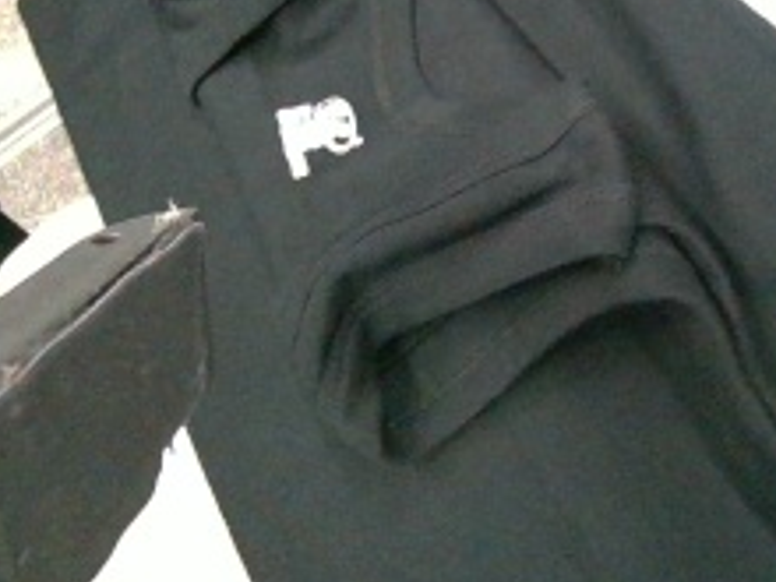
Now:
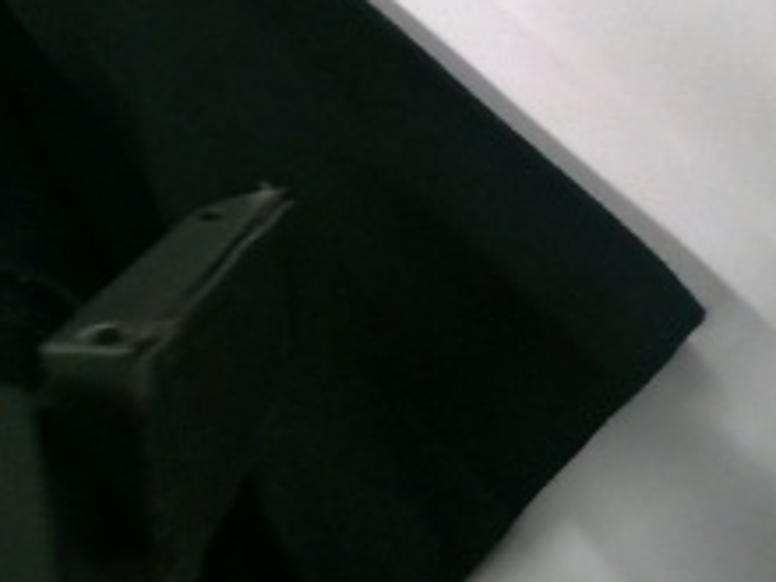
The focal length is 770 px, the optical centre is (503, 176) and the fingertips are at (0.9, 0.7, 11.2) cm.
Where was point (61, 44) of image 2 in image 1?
[601, 85]
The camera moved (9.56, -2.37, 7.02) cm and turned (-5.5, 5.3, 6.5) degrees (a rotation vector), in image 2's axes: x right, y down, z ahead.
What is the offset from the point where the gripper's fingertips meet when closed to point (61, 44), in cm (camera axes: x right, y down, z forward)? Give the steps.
Same point in image 1: (601, 85)
Lens distortion: small
Corrected for the turn = (601, 85) rotated by (5.5, -5.3, -6.5) degrees = (515, 3)
Disparity in x = 515 - 61 = 454 px
Pixels from centre = 515 - 503 = 12 px
Depth = (focal length * move right - pixels from centre * move ahead) / disparity = (770 * 9.56 - 12 * 7.02) / 454 = (7361.2 - 84.24) / 454 = 7276.96 / 454 = 16.0 cm
Right of the camera = (x - centre x) * depth / focal length = (61 - 503) * 16.0 / 770 = -9.2 cm
Down from the camera = (y - centre y) * depth / focal length = (44 - 176) * 16.0 / 770 = -2.7 cm
Offset = (right, down, depth) - fingertips = (-9.2, -2.7, 16.0) - (0.9, 0.7, 11.2) = (-10.1, -3.4, 4.8) cm
Is that point where the fingertips would close? no
